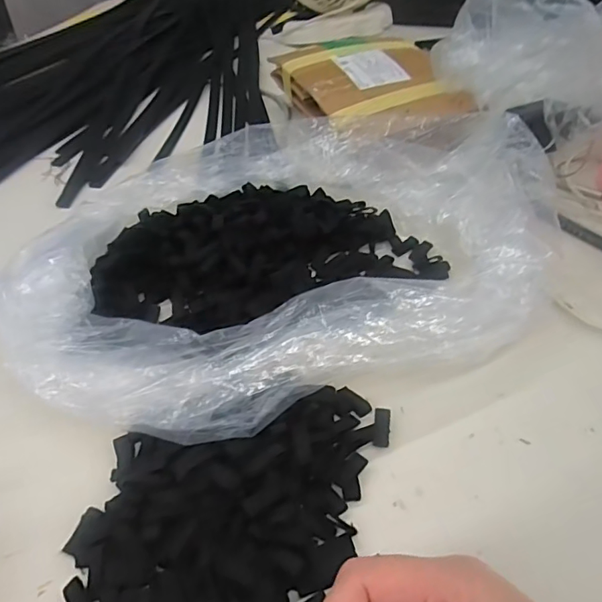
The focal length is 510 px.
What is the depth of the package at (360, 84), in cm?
63.3
